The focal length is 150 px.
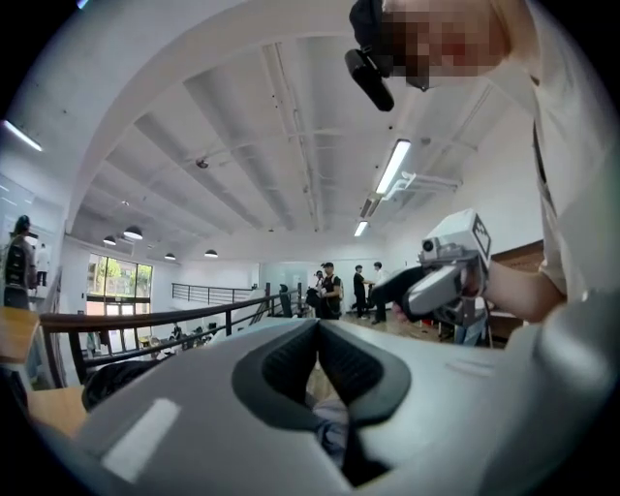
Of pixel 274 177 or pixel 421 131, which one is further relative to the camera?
pixel 274 177

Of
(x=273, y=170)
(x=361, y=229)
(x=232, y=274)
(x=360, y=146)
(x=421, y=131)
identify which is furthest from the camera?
(x=232, y=274)

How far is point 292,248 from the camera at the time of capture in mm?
5580

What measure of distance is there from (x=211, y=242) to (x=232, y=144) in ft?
16.263

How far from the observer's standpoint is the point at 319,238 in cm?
561.9

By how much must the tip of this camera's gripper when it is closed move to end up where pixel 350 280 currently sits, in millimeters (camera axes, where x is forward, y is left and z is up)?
(5192, -1372, -1178)

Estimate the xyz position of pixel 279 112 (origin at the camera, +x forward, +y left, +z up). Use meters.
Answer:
(1.503, 0.445, 1.783)

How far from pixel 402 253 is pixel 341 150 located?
3544 mm

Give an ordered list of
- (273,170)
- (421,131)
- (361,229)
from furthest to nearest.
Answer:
(361,229) > (273,170) > (421,131)

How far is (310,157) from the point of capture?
2.421 meters

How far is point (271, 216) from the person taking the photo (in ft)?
16.787

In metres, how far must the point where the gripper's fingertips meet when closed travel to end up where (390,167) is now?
2.462

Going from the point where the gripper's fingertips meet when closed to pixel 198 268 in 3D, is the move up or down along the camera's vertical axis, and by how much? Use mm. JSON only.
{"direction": "down", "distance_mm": 900}

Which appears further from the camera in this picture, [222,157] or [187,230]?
[187,230]

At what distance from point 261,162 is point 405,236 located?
4.404 m

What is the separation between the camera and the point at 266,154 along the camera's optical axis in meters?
2.484

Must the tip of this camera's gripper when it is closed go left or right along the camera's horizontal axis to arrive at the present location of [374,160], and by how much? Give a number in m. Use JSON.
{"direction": "right", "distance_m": 1.148}

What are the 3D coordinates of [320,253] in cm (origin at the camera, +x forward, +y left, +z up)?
(551.1, -26.3, -21.9)

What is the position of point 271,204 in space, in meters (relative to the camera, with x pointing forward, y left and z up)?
(4.094, 1.210, 1.249)

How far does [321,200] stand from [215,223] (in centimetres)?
411.9

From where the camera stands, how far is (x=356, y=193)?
3493 mm

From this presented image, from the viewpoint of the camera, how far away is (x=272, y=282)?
5.461 meters

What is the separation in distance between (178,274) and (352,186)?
26.763ft

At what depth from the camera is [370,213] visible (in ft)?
10.807

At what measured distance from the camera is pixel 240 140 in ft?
6.997

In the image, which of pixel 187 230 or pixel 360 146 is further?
pixel 187 230

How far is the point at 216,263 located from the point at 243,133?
5.314m
